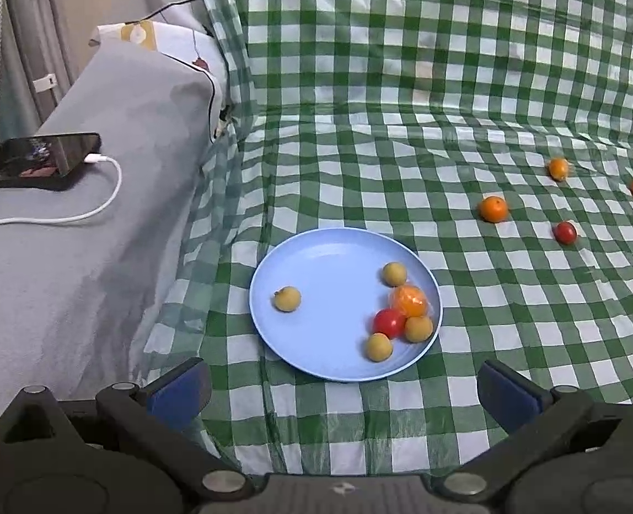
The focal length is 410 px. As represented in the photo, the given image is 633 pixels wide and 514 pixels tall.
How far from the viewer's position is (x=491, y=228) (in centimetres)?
52.6

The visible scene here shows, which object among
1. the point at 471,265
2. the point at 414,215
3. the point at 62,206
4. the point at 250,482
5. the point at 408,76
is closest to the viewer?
the point at 250,482

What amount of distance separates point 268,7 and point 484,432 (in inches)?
27.54

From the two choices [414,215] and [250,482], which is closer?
[250,482]

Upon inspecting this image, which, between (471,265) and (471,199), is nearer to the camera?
(471,265)

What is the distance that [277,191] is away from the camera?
544 mm

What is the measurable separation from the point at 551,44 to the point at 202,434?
0.850m

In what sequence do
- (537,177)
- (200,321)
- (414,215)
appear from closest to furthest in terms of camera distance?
(200,321) < (414,215) < (537,177)

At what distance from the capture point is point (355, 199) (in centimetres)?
56.2

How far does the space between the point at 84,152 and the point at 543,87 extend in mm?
796

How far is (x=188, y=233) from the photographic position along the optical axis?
1.610 ft

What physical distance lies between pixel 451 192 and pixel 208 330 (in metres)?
0.392

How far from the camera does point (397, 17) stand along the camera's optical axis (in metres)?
0.627

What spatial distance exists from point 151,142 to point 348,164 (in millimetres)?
293

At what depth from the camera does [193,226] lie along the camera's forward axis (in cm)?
49.6

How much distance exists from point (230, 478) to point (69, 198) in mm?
346

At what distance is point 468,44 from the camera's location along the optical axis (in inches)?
25.59

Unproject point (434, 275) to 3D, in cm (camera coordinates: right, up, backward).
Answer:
(13.8, -2.1, -46.8)

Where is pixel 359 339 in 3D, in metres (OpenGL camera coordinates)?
(0.043, -0.083, -0.404)

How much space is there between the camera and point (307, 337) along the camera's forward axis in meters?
0.404

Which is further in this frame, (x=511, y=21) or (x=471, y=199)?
(x=511, y=21)

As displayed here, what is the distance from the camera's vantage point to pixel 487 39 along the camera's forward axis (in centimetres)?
64.1

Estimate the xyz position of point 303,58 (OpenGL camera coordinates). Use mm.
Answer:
(-28, 354, -671)
